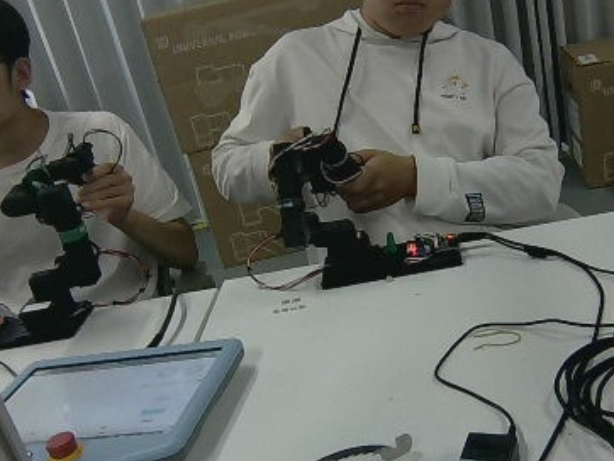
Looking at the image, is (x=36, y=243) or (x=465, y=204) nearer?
(x=465, y=204)

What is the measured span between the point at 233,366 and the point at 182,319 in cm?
21.8

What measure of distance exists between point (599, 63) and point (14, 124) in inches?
82.26

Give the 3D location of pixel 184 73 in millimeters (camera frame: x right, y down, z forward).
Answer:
(-428, -550, 2854)

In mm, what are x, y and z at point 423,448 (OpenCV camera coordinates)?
(110, 208, 739)

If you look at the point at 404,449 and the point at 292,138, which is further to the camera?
the point at 292,138

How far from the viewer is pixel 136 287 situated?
146.9 centimetres

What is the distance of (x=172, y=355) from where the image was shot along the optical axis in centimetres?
96.3

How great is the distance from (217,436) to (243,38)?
2174 mm

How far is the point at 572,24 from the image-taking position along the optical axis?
3117 mm

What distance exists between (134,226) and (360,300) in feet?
1.85

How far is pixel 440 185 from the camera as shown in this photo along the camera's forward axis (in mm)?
1277

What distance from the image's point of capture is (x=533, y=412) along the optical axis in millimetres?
746

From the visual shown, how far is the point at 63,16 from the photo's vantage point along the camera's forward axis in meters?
3.31

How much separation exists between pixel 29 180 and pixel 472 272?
24.68 inches

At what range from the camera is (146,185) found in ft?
4.95

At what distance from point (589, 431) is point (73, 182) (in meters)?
0.81

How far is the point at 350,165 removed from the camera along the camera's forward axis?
117.0 centimetres

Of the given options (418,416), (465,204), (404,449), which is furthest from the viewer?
(465,204)

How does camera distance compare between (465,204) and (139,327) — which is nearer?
(139,327)

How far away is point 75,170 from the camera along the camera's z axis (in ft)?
3.86

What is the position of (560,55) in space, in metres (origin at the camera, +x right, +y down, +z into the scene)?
(1.017, -0.707, 3.115)

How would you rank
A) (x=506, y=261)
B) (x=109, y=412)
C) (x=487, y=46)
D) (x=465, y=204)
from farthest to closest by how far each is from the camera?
(x=487, y=46)
(x=465, y=204)
(x=506, y=261)
(x=109, y=412)
